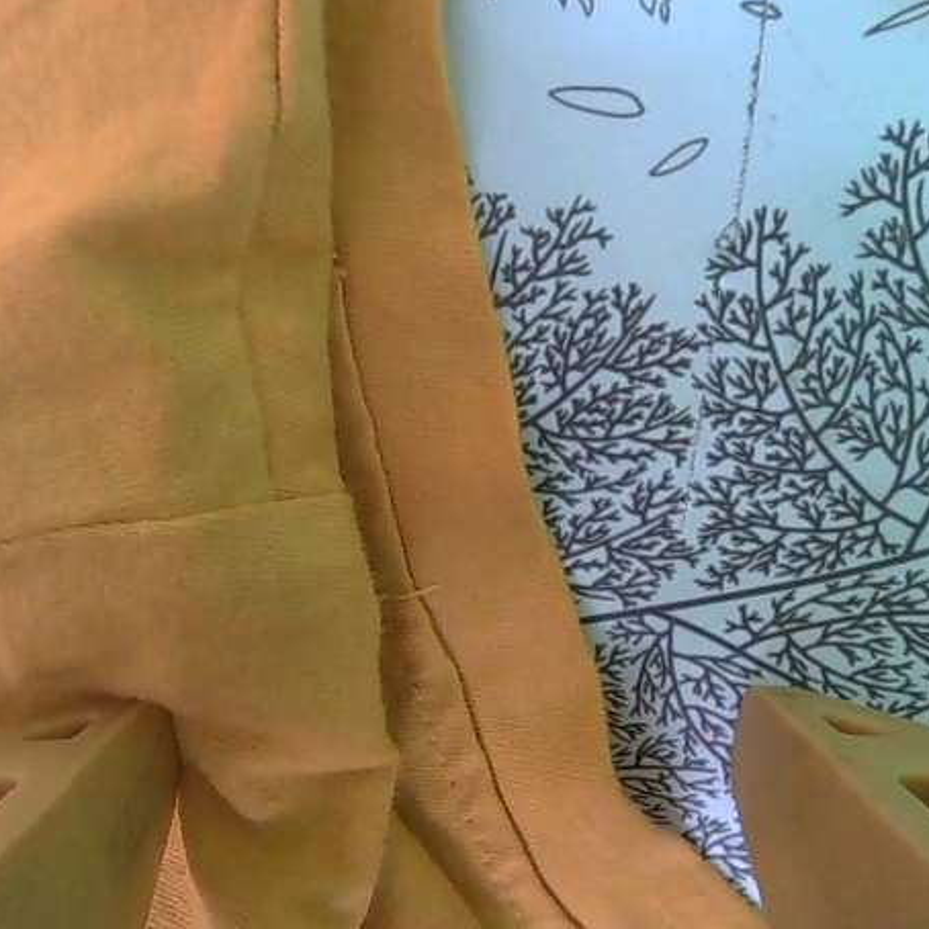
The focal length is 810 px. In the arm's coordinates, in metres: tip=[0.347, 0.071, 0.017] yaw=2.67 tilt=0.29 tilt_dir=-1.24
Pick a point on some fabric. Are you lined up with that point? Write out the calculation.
Fabric: at (127, 447)
Going straight down, the gripper lands at: (460, 715)
Gap right in the image ≈ -0.028 m
Gap up in the image ≈ 0.037 m
Image right, in the arm's axes = (cos(yaw), sin(yaw)) = (cos(2.67), sin(2.67)) = (-0.891, 0.454)
Image up, in the arm's axes = (-sin(yaw), cos(yaw)) = (-0.454, -0.891)
Move = gap right × image right + gap up × image up = -0.028 × (-0.891, 0.454) + 0.037 × (-0.454, -0.891) = (0.008, -0.046) m
New position = tip + move = (0.347, 0.071) + (0.008, -0.046) = (0.355, 0.025) m
Length of the move = √(0.008² + (-0.046)²) = 0.047 m
Lined up (within 0.02 m)? 0.047 ≥ 0.02, so no
